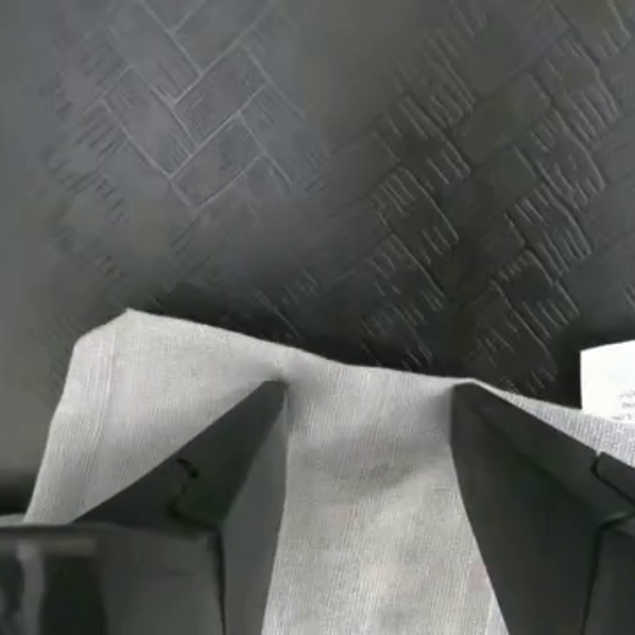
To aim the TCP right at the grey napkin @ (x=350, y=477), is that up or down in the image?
In the camera picture, the jaws need to travel toward the grey napkin @ (x=350, y=477) by going down.

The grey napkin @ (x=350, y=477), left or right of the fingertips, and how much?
The side-to-side move that centers the gripper on the grey napkin @ (x=350, y=477) is 0.7 centimetres to the left.

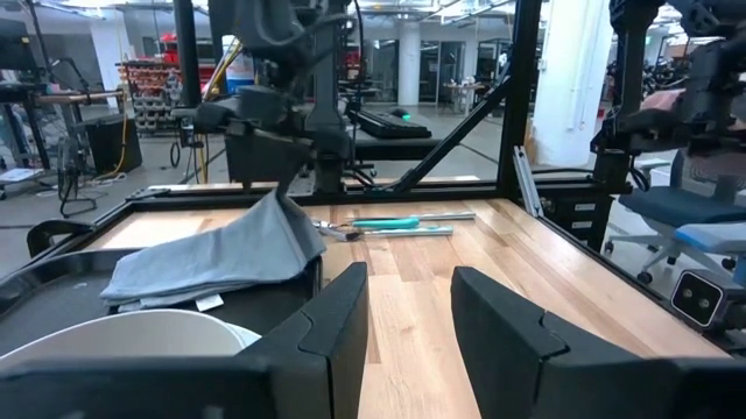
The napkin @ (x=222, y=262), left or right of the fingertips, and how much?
The side-to-side move that centers the gripper on the napkin @ (x=222, y=262) is 19.9 centimetres to the left.

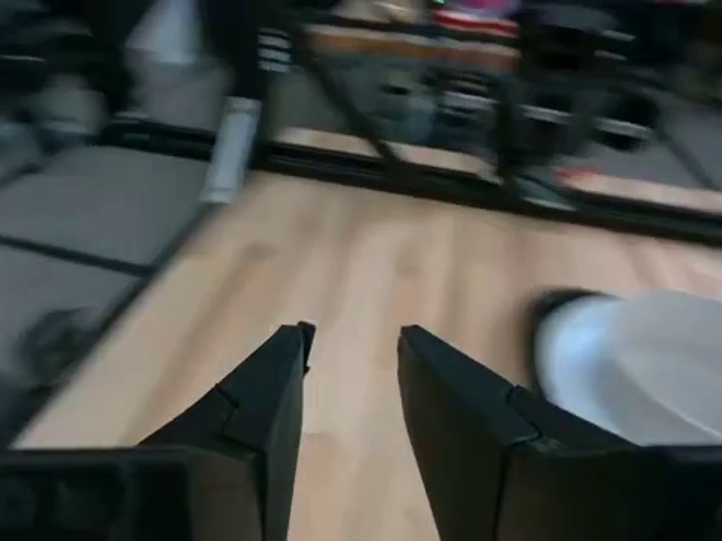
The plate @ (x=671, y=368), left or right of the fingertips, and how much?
The side-to-side move that centers the gripper on the plate @ (x=671, y=368) is 28.1 centimetres to the right.

